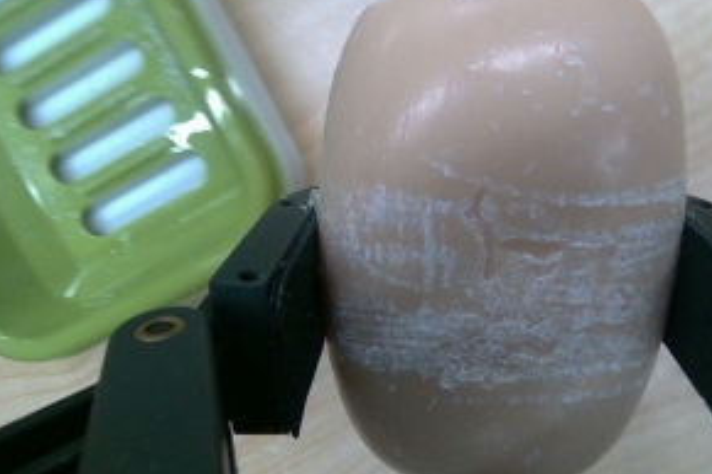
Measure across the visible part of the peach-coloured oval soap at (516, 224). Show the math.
Physical size ~ 5.4 cm
Edge pixels: (320, 224), (681, 224)
Apparent size = 681 - 320 = 361 px
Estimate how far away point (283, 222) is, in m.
0.084
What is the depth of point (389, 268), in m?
0.075
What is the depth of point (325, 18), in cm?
15.2
